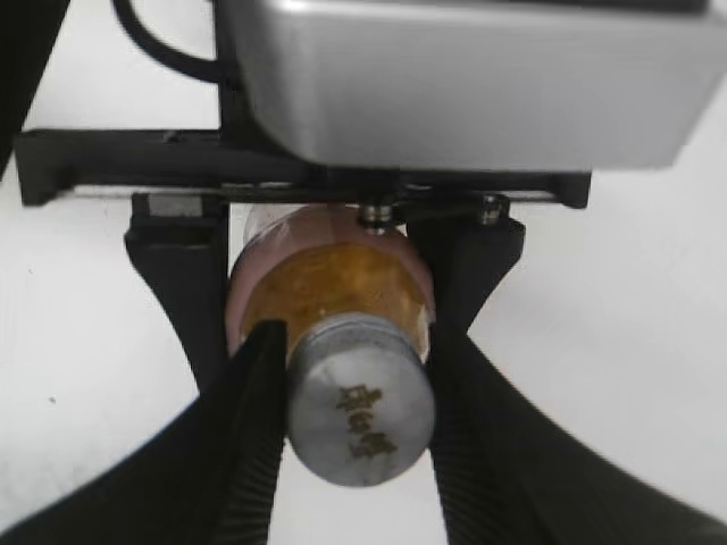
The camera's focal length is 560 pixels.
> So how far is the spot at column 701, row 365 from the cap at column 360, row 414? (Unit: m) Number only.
0.371
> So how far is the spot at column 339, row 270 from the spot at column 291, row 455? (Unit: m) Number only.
0.242
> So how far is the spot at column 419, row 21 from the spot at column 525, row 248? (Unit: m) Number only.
0.296
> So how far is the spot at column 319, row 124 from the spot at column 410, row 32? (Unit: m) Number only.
0.015
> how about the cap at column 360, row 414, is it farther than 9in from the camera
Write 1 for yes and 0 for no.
0
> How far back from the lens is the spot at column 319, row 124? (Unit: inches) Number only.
2.7
